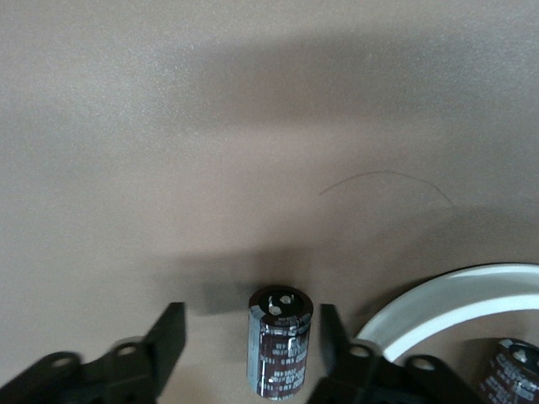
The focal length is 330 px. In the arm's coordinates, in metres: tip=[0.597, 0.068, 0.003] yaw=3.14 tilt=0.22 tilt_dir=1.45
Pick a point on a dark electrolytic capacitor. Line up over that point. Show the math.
Dark electrolytic capacitor: at (280, 352)
Going straight down, the gripper lands at: (251, 328)
Error right in the image: about 0.015 m
Error up in the image: about 0.003 m
Image right, in the arm's axes = (cos(yaw), sin(yaw)) = (cos(3.14), sin(3.14)) = (-1.000, 0.002)
Image up, in the arm's axes = (-sin(yaw), cos(yaw)) = (-0.002, -1.000)
Move = error right * image right + error up * image up = 0.015 * (-1.000, 0.002) + 0.003 * (-0.002, -1.000) = (-0.015, -0.003) m
New position = tip + move = (0.597, 0.068) + (-0.015, -0.003) = (0.582, 0.065) m
Distance to move = sqrt((-0.015)^2 + (-0.003)^2) = 0.015 m
Already lined up (within 0.02 m)? 0.015 < 0.02, so yes
